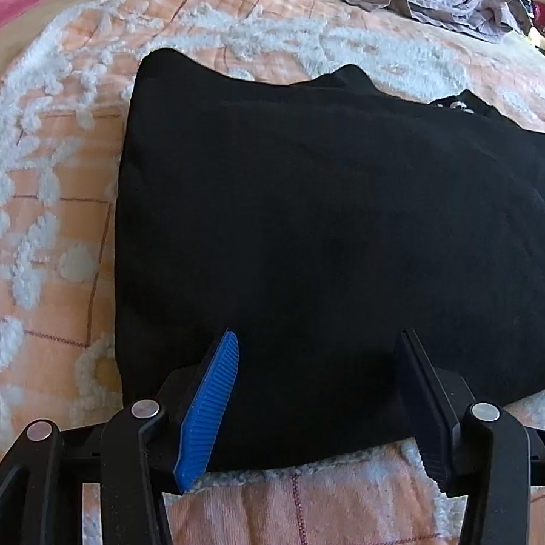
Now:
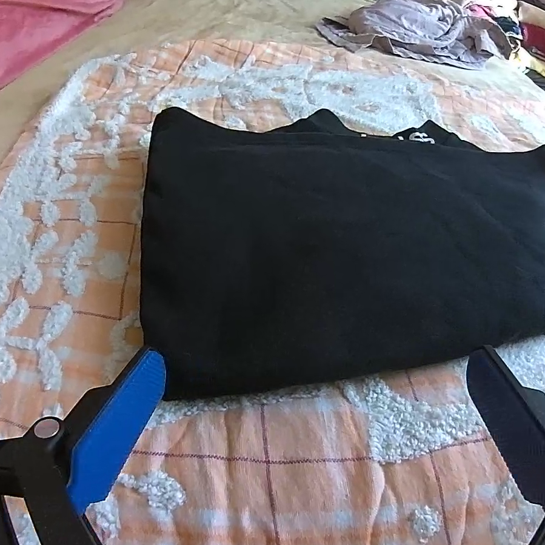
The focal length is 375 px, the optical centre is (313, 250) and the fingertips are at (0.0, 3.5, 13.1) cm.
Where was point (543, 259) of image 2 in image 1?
out of view
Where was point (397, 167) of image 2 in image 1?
[442, 139]
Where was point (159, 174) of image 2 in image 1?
[142, 138]
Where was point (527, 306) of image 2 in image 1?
out of view
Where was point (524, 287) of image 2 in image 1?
out of view
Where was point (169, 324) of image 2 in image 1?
[155, 353]
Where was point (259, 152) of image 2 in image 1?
[273, 111]
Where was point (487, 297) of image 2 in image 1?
out of view
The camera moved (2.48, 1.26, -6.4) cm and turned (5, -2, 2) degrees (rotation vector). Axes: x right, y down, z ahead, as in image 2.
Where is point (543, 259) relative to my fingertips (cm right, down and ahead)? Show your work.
In image 1: out of view, so can't triangulate
Depth by eye ≈ 24.0 cm
Right of the camera ≈ 17.1 cm
Down from the camera ≈ 0.7 cm
Offset = (right, down, depth) - fingertips = (17.1, 0.7, 24.0) - (0.0, 3.5, 13.1) = (17.1, -2.8, 10.9) cm
Between the fingers? no
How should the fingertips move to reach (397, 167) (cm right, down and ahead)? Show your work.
In image 1: (442, 139)
Lens distortion: too large to triangulate
Depth by eye ≈ 30.1 cm
Right of the camera ≈ 7.1 cm
Down from the camera ≈ -6.9 cm
Offset = (right, down, depth) - fingertips = (7.1, -6.9, 30.1) - (0.0, 3.5, 13.1) = (7.1, -10.4, 17.0) cm
Between the fingers? no
